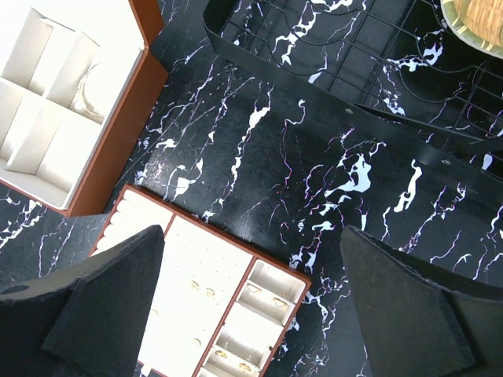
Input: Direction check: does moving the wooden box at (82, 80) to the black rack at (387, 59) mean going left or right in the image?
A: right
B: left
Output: A
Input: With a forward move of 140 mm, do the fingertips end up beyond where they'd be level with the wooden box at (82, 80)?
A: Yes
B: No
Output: B
